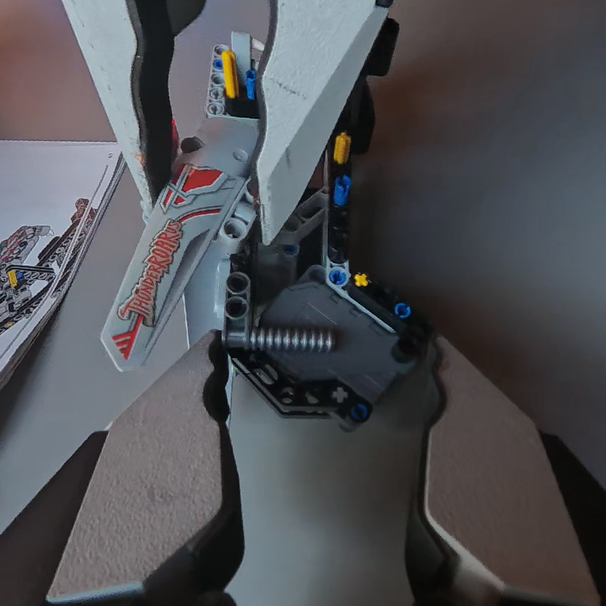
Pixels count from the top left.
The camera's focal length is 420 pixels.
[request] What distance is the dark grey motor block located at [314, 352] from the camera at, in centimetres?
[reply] I'd say 13.1 cm.
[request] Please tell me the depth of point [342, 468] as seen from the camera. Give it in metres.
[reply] Point [342, 468] sits about 0.147 m away.
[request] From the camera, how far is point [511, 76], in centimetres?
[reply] It's 23.5 cm away.
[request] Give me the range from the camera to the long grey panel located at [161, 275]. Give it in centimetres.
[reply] 11.7 cm, roughly.
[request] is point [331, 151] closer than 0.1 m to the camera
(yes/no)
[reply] no
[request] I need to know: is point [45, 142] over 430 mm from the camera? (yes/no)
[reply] no
